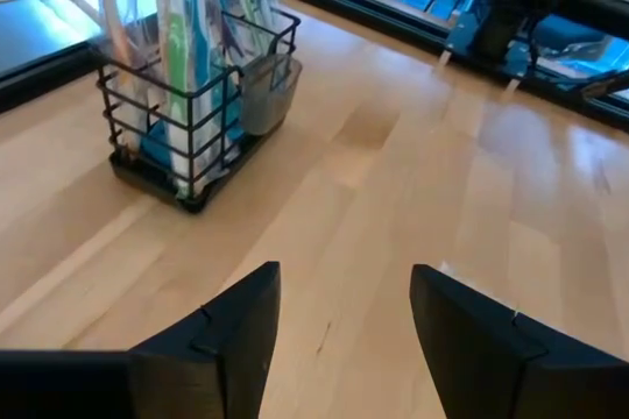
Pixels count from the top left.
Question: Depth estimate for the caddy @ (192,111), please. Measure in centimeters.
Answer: roughly 22.4 cm

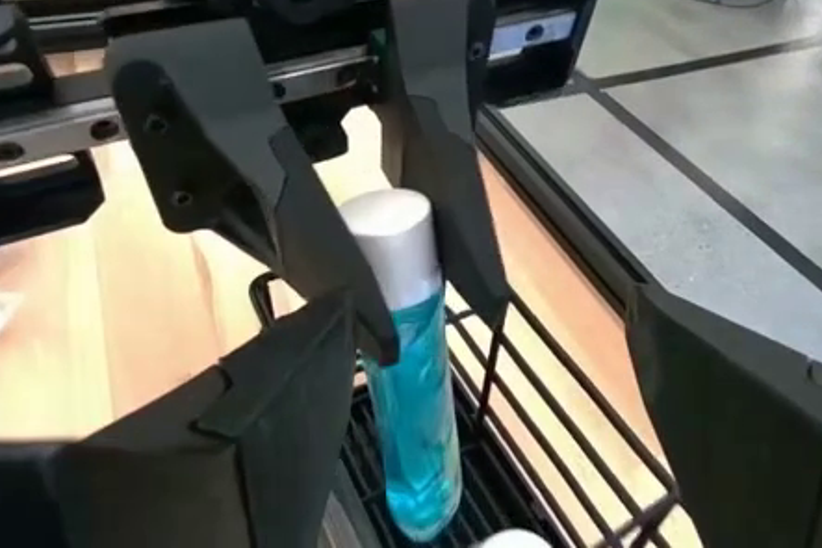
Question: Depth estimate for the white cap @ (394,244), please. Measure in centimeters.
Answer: roughly 12.7 cm

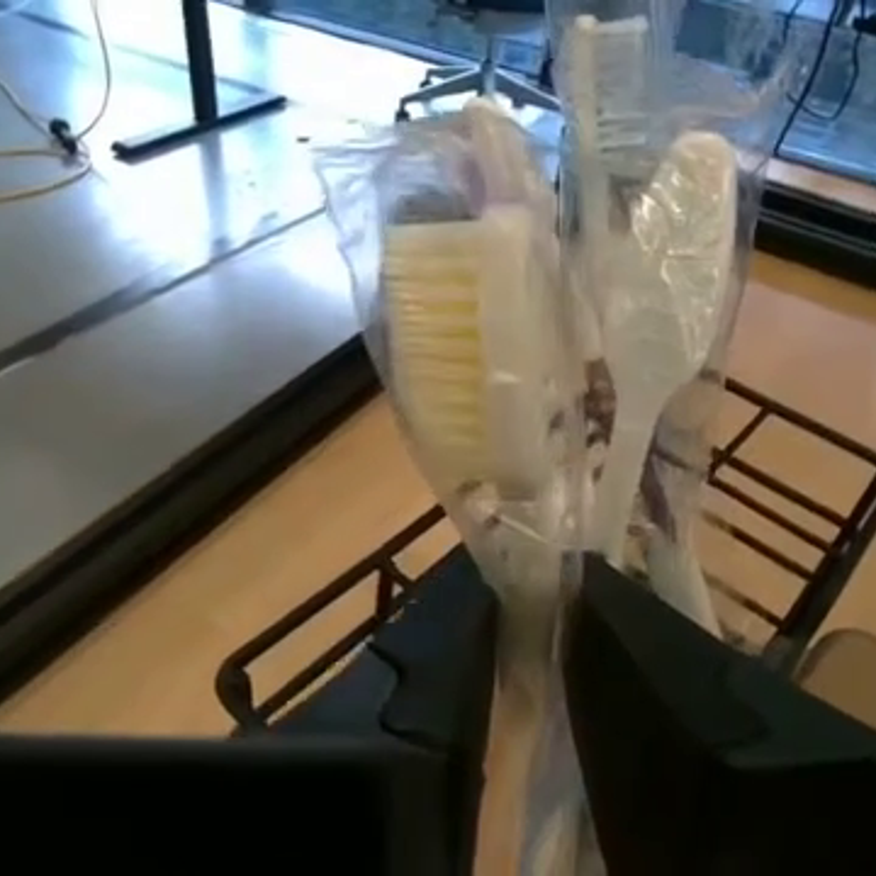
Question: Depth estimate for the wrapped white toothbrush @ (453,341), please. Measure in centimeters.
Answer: roughly 9.8 cm

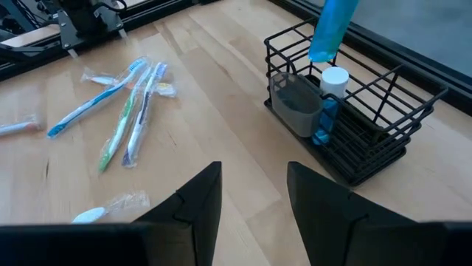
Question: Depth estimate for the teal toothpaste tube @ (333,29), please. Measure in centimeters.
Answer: roughly 18.6 cm

